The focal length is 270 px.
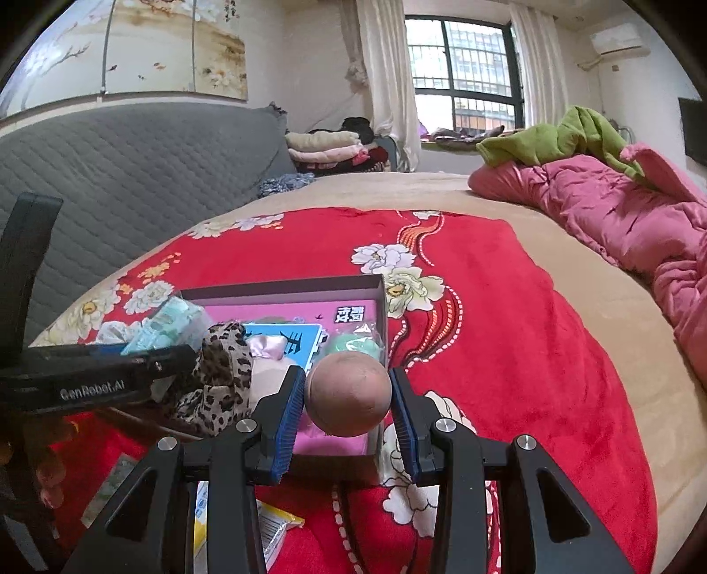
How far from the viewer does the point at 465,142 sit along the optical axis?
7.270 ft

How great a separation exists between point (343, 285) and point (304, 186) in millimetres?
1192

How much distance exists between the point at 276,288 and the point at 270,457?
285mm

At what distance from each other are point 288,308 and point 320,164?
168.1cm

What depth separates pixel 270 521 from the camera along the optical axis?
114mm

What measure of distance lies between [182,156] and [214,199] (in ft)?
0.802

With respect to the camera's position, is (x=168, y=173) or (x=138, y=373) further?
(x=168, y=173)

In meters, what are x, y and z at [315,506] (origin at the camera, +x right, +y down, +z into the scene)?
(-0.019, 0.119, 0.127)

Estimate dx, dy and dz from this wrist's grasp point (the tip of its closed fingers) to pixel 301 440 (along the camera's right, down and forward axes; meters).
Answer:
(-0.029, 0.045, 0.016)

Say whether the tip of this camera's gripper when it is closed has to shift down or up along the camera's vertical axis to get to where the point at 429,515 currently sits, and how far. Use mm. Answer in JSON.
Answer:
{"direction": "down", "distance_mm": 71}

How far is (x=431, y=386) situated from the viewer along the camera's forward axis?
0.641ft

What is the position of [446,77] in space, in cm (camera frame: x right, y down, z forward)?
(120.3, -278.2, 235.0)

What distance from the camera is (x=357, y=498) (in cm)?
12.9

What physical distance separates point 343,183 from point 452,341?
1.180 metres

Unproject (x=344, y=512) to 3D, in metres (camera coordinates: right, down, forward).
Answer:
(-0.002, 0.119, 0.121)

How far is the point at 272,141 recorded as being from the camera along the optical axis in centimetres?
143.0

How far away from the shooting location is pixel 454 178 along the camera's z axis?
4.112 feet

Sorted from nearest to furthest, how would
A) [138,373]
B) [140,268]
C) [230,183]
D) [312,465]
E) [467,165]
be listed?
1. [138,373]
2. [312,465]
3. [140,268]
4. [230,183]
5. [467,165]

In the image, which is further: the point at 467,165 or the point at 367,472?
the point at 467,165

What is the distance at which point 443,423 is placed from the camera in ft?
0.243

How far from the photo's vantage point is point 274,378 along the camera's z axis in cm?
16.4

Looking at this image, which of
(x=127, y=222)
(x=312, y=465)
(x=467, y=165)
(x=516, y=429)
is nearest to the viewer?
(x=312, y=465)

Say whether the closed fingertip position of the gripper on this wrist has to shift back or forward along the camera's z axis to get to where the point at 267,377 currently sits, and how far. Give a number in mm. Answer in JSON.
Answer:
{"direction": "forward", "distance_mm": 35}

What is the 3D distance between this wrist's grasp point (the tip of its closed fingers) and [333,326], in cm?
15.4

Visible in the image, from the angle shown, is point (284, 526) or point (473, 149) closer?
point (284, 526)

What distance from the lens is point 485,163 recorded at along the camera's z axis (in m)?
0.817

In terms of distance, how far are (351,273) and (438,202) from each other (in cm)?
54.3
